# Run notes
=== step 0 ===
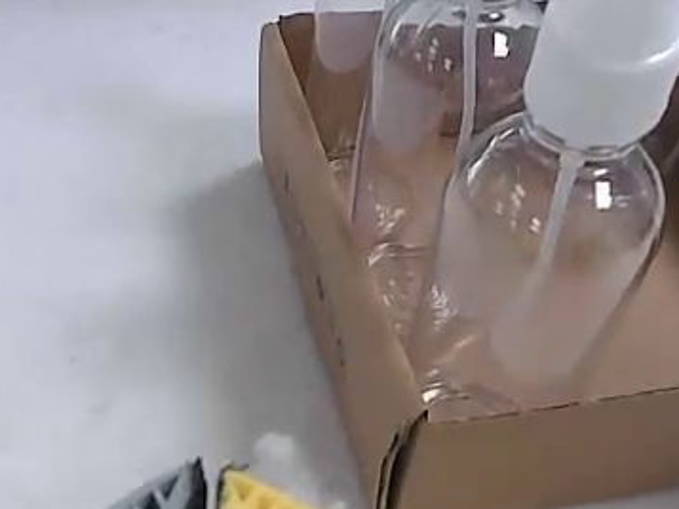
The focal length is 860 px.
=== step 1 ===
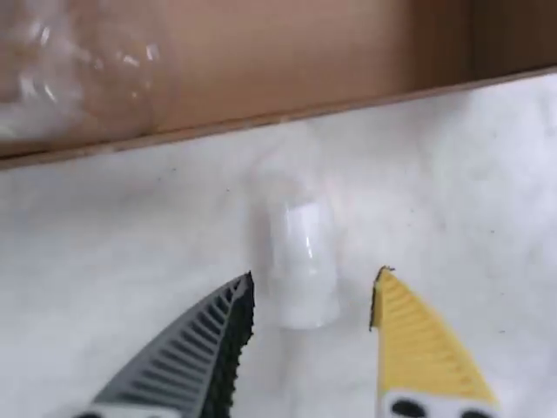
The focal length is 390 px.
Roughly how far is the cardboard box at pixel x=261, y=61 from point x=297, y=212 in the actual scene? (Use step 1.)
approximately 6.1 cm
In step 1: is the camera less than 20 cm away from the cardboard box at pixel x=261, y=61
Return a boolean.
true
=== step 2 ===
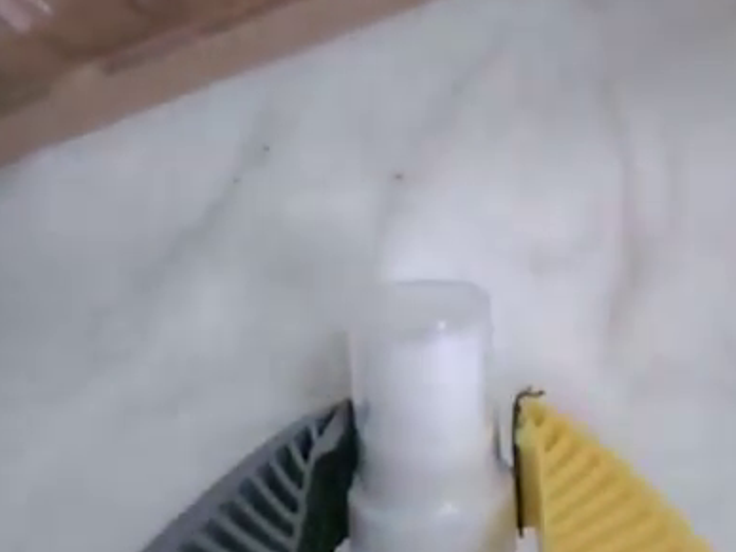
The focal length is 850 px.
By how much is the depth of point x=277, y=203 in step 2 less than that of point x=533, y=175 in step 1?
4.2 cm
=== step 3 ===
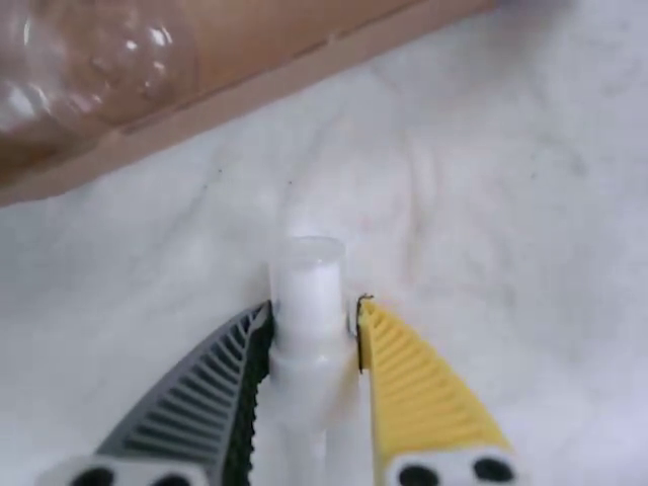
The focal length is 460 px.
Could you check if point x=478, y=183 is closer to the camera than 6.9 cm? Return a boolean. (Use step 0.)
false
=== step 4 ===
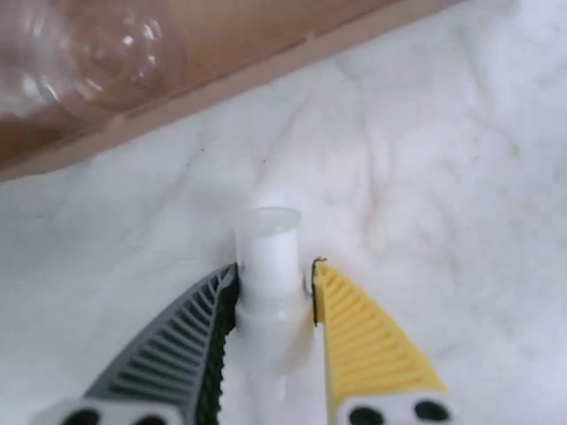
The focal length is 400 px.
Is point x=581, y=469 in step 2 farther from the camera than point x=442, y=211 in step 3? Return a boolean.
false
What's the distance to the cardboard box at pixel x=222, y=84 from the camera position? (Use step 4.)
approximately 13.2 cm
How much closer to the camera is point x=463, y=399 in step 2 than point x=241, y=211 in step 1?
4.4 cm
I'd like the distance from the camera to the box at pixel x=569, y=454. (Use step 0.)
approximately 20.7 cm
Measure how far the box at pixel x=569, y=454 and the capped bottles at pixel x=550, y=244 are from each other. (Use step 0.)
approximately 6.2 cm
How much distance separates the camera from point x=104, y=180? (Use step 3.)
approximately 13.5 cm
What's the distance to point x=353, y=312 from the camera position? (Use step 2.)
approximately 14.1 cm
